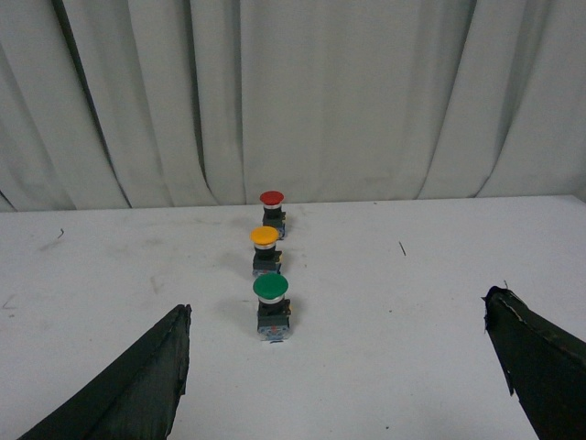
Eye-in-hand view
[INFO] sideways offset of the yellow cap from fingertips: 5.0 cm to the left
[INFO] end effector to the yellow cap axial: 33.8 cm
